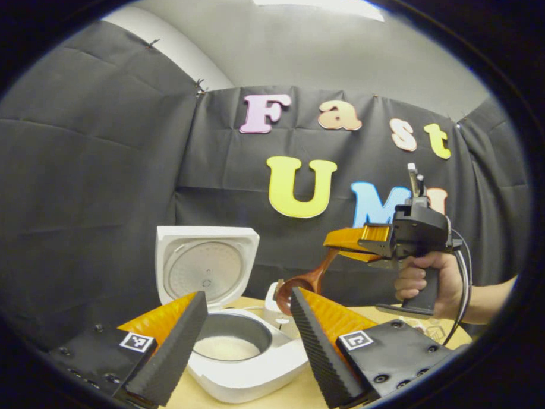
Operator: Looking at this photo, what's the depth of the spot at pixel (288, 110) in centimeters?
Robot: That's 104.4 centimetres.
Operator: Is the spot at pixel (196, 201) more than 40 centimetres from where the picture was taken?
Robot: yes
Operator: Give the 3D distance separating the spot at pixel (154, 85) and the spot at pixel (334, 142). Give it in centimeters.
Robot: My estimate is 109.6 centimetres.
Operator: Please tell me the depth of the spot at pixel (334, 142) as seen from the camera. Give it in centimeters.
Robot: Depth: 96.9 centimetres.
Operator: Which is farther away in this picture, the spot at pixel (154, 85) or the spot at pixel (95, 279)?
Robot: The spot at pixel (154, 85) is the farther one.
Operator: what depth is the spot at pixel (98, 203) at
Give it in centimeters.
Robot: Close to 54.6 centimetres.
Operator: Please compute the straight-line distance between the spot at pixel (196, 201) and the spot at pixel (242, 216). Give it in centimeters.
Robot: 28.9 centimetres
